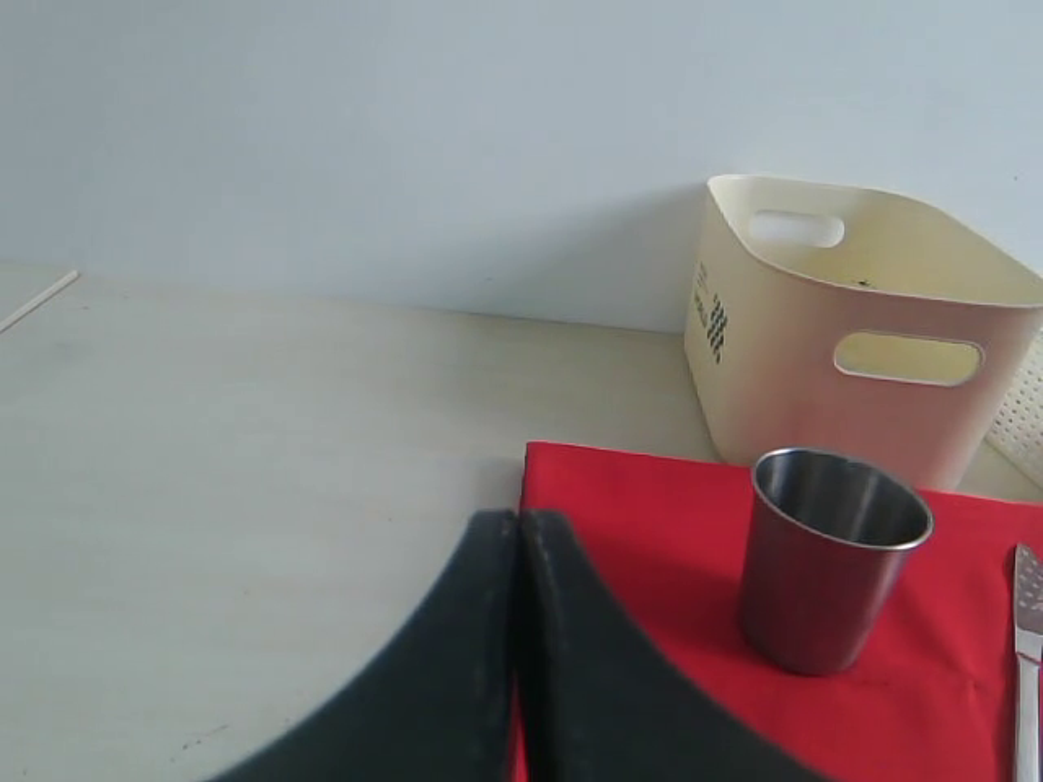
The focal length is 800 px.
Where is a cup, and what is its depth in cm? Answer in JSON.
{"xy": [827, 556], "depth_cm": 32.9}
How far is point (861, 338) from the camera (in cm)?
49.8
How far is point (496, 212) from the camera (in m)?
0.664
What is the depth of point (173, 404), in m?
0.529
